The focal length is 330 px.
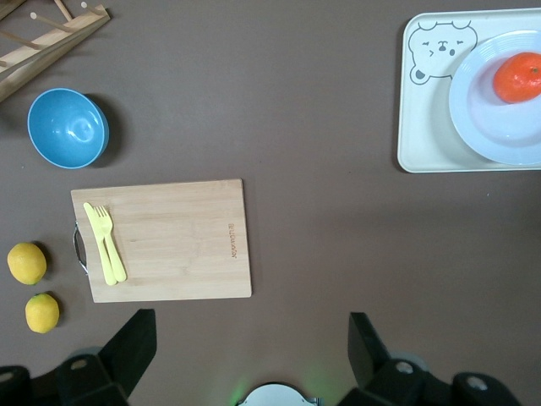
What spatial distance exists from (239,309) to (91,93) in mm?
507

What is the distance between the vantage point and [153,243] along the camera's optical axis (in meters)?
0.645

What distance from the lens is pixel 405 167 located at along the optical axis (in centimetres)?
59.9

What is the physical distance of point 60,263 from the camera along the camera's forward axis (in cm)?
67.6

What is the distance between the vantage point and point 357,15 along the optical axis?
55.4 centimetres

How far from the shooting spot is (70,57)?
58.5cm

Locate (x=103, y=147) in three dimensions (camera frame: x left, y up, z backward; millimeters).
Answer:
(299, 104, -574)

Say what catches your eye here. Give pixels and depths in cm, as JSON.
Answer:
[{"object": "orange", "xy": [517, 77], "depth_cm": 52.2}, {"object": "plate", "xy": [499, 128], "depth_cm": 58.5}]

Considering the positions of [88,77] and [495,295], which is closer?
[88,77]

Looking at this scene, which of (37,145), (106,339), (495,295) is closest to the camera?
(37,145)

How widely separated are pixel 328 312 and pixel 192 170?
1.305 ft

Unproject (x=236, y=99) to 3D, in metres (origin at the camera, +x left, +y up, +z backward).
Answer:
(0.067, 0.193, -0.591)

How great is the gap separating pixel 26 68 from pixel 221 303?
0.558 m

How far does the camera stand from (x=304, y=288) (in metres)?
0.668

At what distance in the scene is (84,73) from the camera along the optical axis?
59.0cm

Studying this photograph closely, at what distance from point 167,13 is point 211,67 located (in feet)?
0.379

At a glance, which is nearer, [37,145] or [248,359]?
[37,145]

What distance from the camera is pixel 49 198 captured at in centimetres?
64.4
